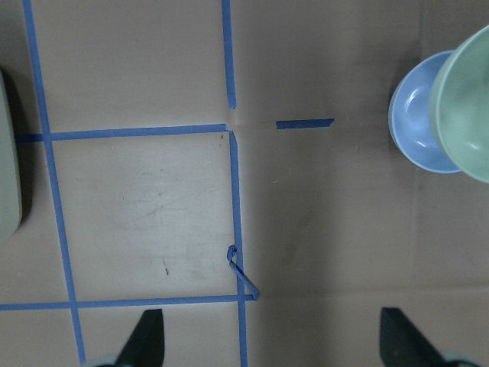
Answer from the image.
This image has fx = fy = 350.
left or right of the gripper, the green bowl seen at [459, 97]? Right, judging by the image.
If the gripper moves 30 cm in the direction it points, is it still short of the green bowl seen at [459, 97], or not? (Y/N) N
